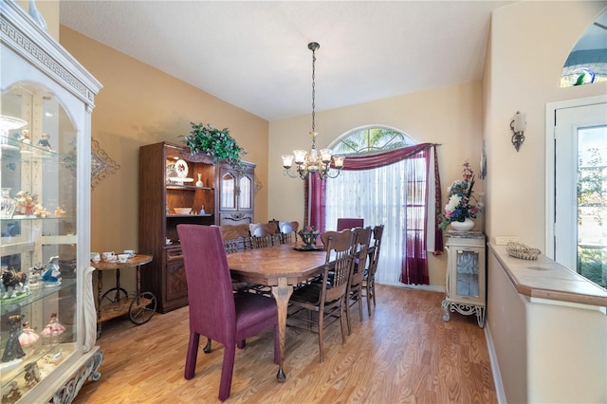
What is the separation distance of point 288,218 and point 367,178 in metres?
1.76

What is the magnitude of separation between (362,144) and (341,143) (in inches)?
15.7

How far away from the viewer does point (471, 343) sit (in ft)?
7.88

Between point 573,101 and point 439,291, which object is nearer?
point 573,101

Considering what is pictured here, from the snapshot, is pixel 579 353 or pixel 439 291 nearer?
pixel 579 353

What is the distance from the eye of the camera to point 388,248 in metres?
4.26

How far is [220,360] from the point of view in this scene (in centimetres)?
212

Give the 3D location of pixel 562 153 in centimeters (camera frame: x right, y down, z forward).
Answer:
(210, -39, 212)

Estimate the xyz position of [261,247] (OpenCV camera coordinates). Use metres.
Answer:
(-0.51, 0.55, 3.14)

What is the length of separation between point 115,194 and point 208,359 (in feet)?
7.04

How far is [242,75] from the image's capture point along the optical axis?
3.59 metres

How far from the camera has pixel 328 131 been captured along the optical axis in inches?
192

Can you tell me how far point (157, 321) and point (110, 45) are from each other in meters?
3.12

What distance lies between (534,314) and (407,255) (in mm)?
3117

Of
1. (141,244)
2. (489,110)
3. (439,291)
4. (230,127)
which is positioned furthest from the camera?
(230,127)

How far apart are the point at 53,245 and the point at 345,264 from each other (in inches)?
81.5

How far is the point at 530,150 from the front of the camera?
2.24 metres

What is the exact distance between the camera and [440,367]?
2033 mm

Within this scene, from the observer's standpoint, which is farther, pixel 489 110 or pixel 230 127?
pixel 230 127

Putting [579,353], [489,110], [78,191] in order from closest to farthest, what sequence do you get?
[579,353]
[78,191]
[489,110]

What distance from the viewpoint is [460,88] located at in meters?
3.78

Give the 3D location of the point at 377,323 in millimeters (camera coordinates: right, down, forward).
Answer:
(801, 1312, 2822)

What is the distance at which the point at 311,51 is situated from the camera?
3.03m
